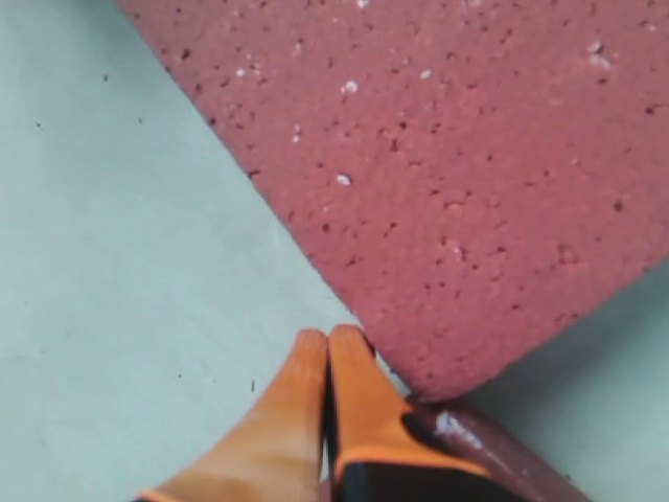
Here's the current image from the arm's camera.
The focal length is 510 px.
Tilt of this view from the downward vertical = 10°
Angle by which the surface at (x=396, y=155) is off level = 6°
